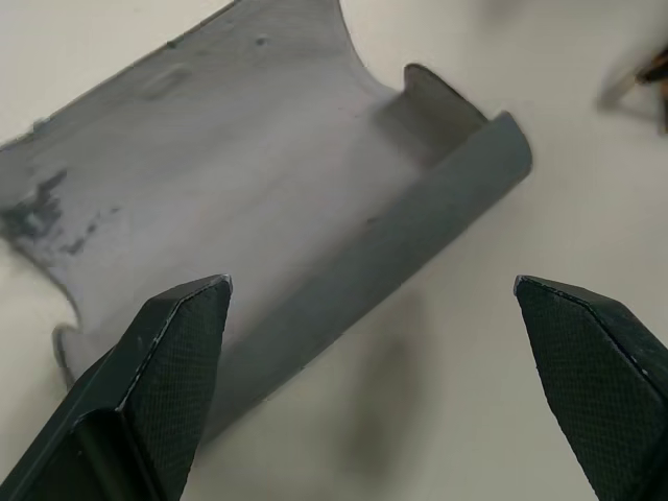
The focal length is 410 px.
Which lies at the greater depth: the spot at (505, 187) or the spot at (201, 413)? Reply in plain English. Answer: The spot at (505, 187) is further away.
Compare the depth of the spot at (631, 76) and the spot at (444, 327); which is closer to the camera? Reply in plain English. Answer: The nearer one is the spot at (444, 327).
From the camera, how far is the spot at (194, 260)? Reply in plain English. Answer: The camera is 14.0 centimetres from the spot at (194, 260).
